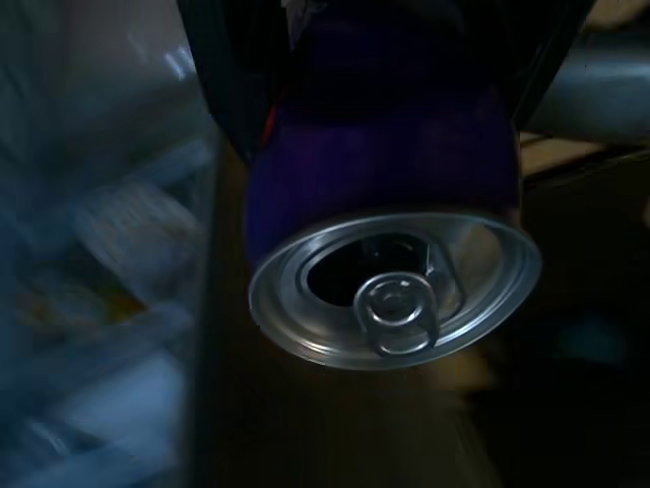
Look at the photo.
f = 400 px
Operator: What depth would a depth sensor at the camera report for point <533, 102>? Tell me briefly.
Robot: The camera sees point <533, 102> at a depth of 0.070 m.
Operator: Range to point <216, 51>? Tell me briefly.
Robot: Point <216, 51> is at a depth of 0.060 m.
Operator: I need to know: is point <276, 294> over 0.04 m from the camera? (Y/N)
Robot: Y.
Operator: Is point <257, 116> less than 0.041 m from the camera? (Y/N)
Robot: N.
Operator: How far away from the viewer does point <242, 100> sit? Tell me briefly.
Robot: The range from the camera to point <242, 100> is 0.064 m.
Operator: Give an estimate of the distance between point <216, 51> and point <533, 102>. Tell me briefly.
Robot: The 3D distance between point <216, 51> and point <533, 102> comes to 0.054 m.
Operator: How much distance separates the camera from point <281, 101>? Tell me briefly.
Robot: Point <281, 101> appears at a camera distance of 0.068 m.
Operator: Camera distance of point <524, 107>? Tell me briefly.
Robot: Point <524, 107> sits 0.070 m from the camera.
